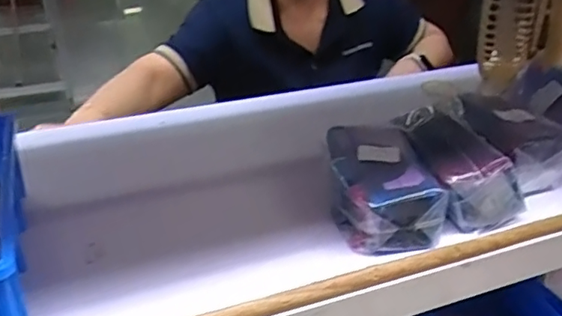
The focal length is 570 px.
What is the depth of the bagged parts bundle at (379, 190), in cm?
43.1
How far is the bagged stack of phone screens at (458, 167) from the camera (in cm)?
45.1
